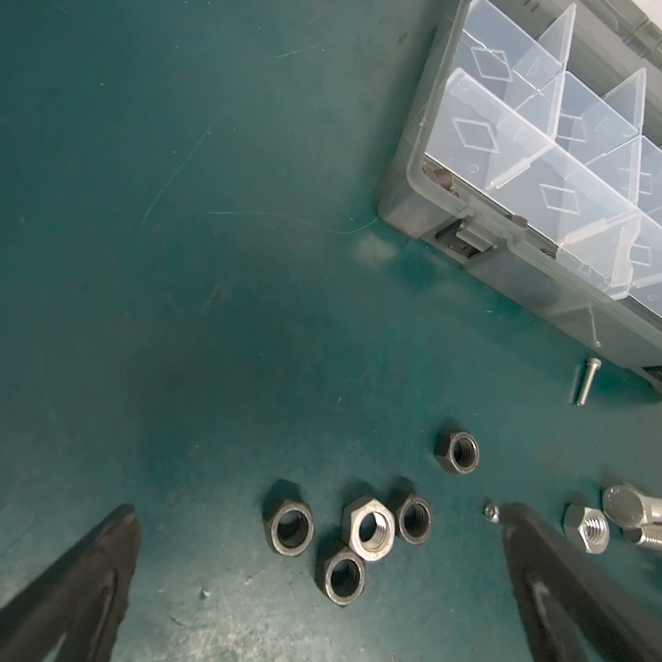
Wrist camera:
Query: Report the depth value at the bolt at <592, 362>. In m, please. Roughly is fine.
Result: The camera's distance to the bolt at <592, 362> comes out to 0.27 m.
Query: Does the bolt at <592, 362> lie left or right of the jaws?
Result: To center on the bolt at <592, 362>, the arm must translate right.
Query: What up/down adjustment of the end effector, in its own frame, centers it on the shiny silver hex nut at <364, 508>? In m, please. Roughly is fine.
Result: The gripper's vertical error to the shiny silver hex nut at <364, 508>, expressed in its own frame, is 0.07 m down.
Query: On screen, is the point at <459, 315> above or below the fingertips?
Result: In the picture, the point at <459, 315> is above the fingertips.
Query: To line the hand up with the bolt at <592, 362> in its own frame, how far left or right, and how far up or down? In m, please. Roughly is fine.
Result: To center the bolt at <592, 362> on the tool axis, the gripper moves 0.20 m right and 0.06 m down.
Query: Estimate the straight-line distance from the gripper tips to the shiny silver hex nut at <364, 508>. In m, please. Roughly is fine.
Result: The distance separating the shiny silver hex nut at <364, 508> from the fingertips is 0.09 m.
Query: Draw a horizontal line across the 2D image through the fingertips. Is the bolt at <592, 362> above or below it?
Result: The bolt at <592, 362> appears above the fingertips in the 2D image.
